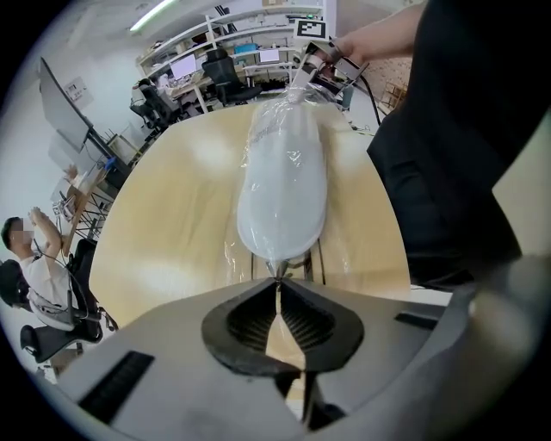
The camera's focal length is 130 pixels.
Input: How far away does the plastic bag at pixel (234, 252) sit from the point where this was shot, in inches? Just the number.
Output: 5.4
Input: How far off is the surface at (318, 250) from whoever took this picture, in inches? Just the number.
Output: 5.2
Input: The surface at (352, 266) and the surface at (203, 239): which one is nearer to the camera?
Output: surface at (352, 266)
